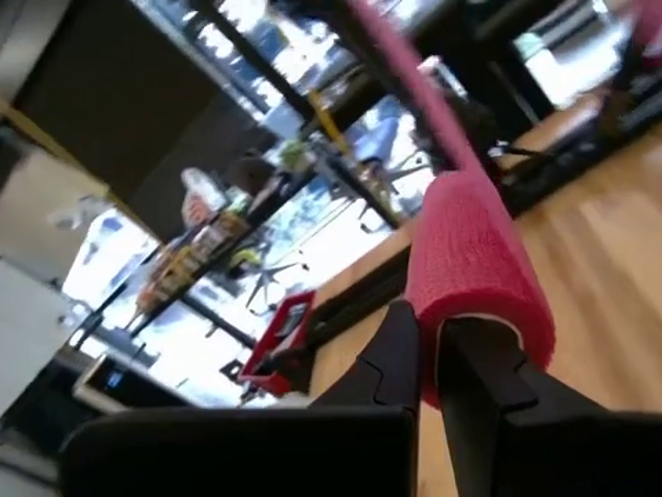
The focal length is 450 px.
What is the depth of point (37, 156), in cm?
351.0
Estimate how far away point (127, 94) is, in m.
3.252
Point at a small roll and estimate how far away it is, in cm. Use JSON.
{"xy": [470, 271], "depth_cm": 9.8}
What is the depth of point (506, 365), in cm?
7.3
